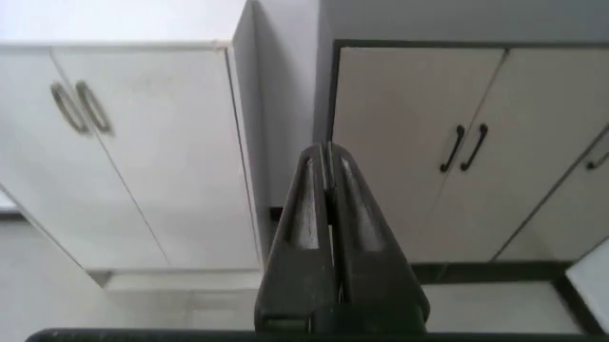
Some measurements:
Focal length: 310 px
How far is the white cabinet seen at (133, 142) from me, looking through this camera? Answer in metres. 0.683
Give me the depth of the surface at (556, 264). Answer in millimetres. 1199
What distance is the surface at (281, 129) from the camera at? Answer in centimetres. 107.3
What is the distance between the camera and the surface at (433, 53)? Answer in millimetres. 572
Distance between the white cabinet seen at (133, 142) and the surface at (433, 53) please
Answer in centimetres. 63.6
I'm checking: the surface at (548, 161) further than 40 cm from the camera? Yes
